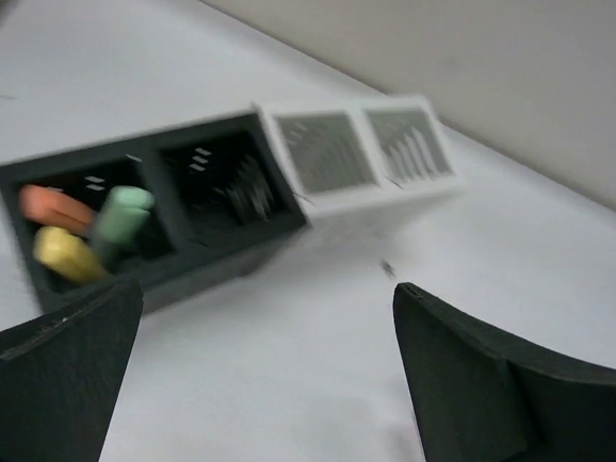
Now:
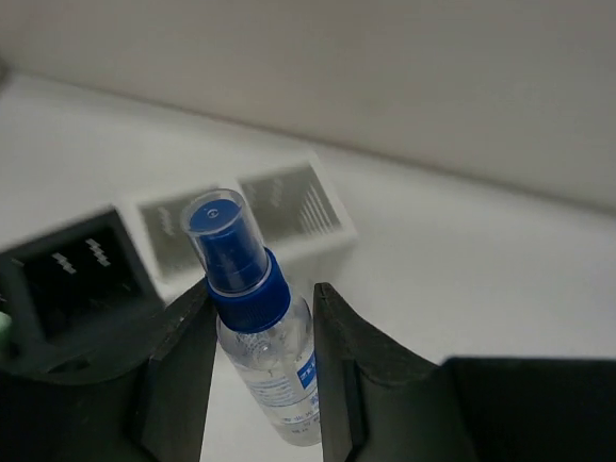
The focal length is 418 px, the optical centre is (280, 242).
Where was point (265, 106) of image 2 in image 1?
[347, 43]
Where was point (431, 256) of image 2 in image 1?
[471, 219]
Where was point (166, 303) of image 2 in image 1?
[311, 222]
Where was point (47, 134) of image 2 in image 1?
[109, 17]
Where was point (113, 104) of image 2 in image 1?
[182, 2]
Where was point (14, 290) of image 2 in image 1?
[157, 180]
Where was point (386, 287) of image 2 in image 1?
[435, 241]
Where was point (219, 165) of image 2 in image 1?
[291, 94]
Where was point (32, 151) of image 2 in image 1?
[93, 33]
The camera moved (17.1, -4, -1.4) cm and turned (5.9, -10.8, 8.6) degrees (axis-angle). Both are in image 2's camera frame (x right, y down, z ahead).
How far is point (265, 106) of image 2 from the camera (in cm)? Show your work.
In image 1: (347, 43)
Lens distortion: small
With the camera's turn undone = (347, 43) rotated by (-5.9, 10.8, -8.6) degrees = (398, 73)
Disparity in x = 398 - 265 = 133 px
Pixels from centre = 398 - 280 = 118 px
Depth = (focal length * move right - pixels from centre * move ahead) / disparity = (418 * 17.1 - 118 * (-1.4)) / 133 = (7147.8 - (-165.2)) / 133 = 7313 / 133 = 55.0 cm
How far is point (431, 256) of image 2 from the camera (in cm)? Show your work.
In image 1: (471, 219)
Lens distortion: small
With the camera's turn undone = (471, 219) rotated by (-5.9, 10.8, -8.6) degrees = (572, 224)
Disparity in x = 572 - 431 = 141 px
Pixels from centre = 572 - 280 = 292 px
Depth = (focal length * move right - pixels from centre * move ahead) / disparity = (418 * 17.1 - 292 * (-1.4)) / 141 = (7147.8 - (-408.8)) / 141 = 7556.6 / 141 = 53.6 cm
